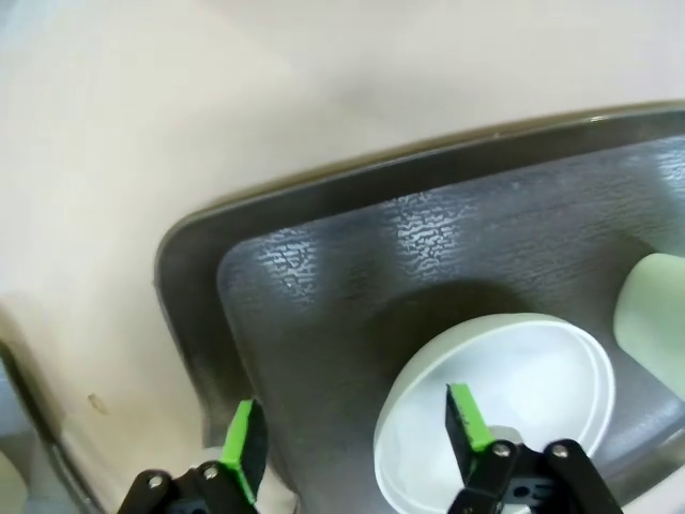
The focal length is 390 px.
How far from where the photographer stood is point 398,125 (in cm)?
17.1

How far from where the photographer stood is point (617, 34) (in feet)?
0.522

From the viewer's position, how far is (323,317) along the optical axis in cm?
18.6

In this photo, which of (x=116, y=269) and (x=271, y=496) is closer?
(x=116, y=269)

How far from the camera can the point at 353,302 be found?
18.4cm

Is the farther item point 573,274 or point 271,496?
point 271,496

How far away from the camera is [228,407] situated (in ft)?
0.585

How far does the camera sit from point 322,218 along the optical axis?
176 millimetres

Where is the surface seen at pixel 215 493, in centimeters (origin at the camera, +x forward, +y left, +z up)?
(8.4, 3.2, -5.9)

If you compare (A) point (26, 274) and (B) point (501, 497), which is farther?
(A) point (26, 274)

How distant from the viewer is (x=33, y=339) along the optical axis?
0.188 metres

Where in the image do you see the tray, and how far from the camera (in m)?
(417, 231), 0.178 m

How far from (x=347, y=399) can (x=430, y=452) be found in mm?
53

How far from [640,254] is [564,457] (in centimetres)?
16.6

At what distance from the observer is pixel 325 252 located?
0.589 ft

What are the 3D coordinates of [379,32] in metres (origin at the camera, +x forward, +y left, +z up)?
(0.161, -0.018, 0.109)

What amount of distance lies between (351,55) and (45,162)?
174 millimetres

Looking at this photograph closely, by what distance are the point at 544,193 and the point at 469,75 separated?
6.9 cm
